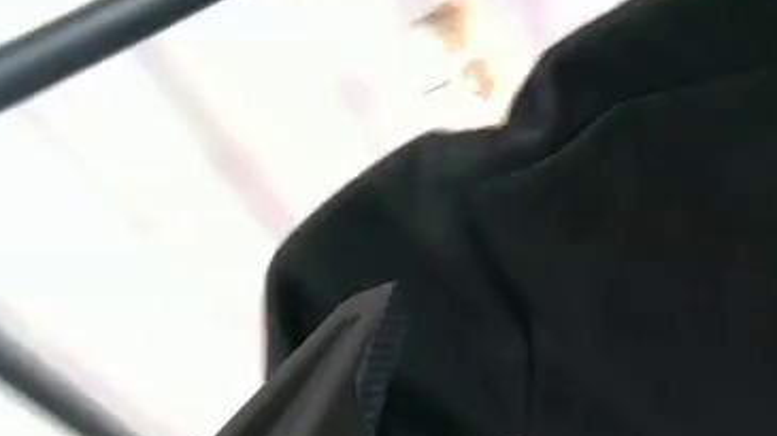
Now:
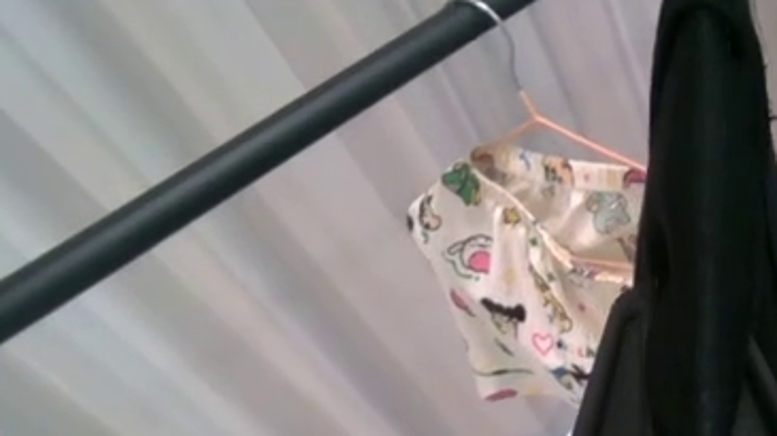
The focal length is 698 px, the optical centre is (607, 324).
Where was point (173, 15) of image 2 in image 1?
out of view
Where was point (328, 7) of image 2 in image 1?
out of view
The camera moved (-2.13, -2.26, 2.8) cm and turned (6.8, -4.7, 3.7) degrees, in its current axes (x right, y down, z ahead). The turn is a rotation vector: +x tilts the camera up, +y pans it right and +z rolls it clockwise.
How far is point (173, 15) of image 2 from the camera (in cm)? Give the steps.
Same point in image 1: out of view, so can't triangulate
Depth: about 87.6 cm
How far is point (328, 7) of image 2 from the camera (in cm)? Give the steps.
Same point in image 1: out of view, so can't triangulate
Depth: about 99.0 cm
